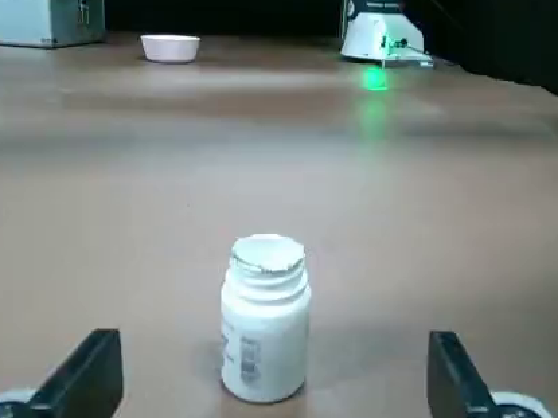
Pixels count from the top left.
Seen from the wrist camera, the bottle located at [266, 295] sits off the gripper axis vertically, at 0.4 cm up.
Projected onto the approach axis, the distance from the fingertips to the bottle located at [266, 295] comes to 2.4 cm.
